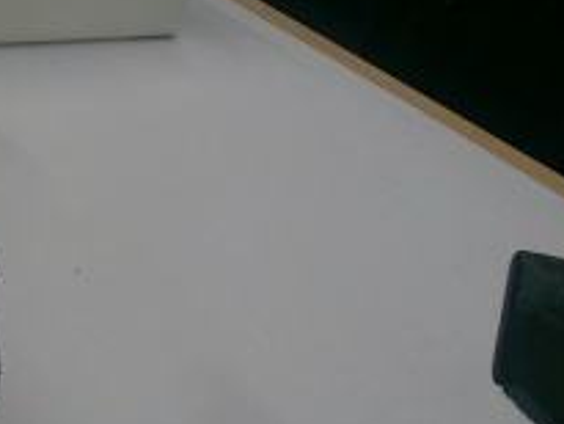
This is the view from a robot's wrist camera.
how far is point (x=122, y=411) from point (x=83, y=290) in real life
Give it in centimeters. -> About 5.5 centimeters, straight-line.
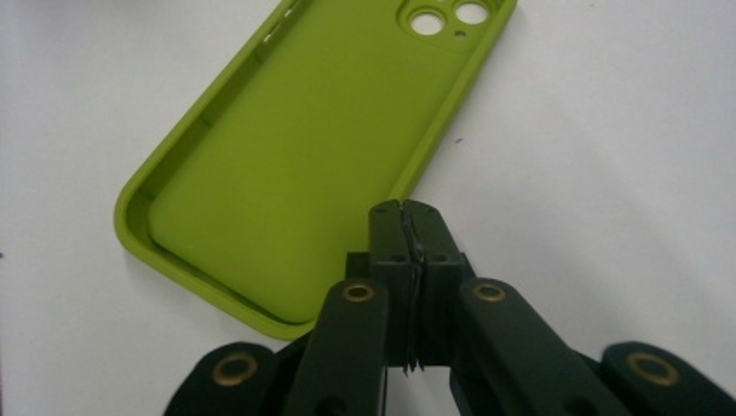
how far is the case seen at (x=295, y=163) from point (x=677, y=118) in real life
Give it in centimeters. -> About 13.0 centimeters, straight-line.
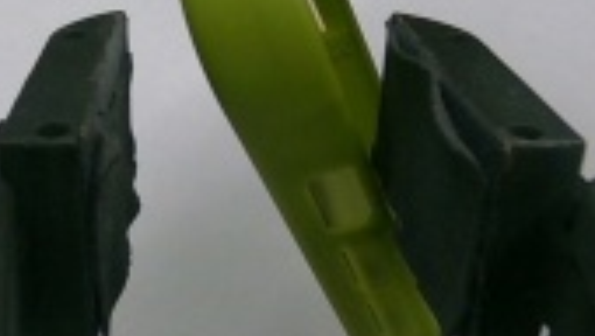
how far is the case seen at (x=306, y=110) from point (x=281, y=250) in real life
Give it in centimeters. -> About 17.0 centimeters, straight-line.
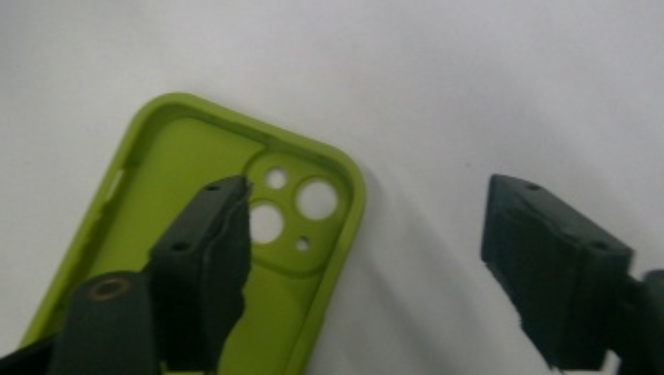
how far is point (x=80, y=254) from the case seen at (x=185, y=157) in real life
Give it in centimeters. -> About 4.5 centimeters, straight-line.
